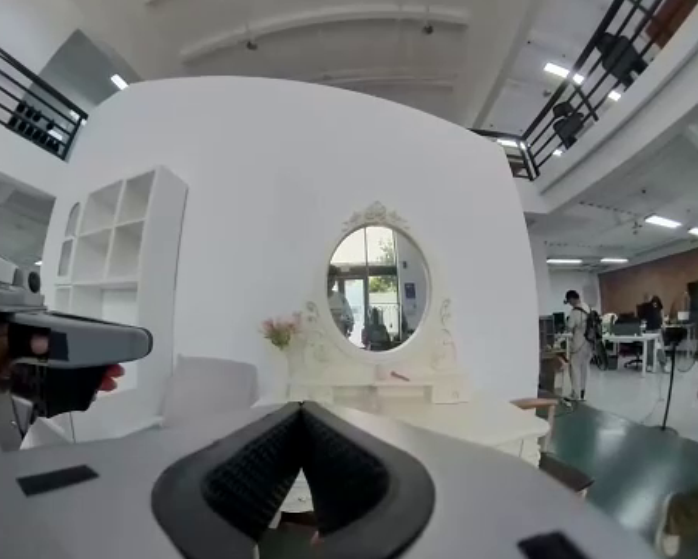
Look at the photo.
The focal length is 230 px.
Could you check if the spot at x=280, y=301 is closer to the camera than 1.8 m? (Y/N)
Y
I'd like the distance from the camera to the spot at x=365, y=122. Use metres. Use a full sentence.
The spot at x=365, y=122 sits 1.216 m from the camera.
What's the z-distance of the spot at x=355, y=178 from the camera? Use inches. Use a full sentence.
Relative to the camera, the spot at x=355, y=178 sits at a depth of 44.8 in.
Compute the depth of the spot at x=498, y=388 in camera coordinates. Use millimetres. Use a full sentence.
Measured from the camera, the spot at x=498, y=388 is 973 mm away.
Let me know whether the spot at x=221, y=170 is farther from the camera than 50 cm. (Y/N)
Y
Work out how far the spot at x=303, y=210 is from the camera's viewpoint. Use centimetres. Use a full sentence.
The spot at x=303, y=210 lies at roughly 111.3 cm from the camera.
